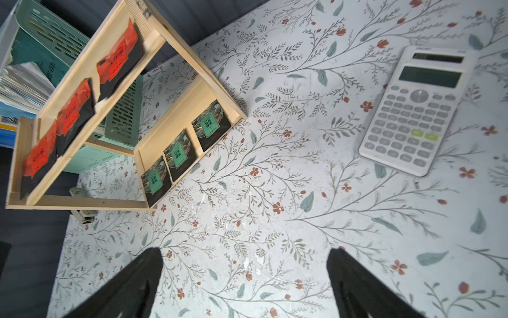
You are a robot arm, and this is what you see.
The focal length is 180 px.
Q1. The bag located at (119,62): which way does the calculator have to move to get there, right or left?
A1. left

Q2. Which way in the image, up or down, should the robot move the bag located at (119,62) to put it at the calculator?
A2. down

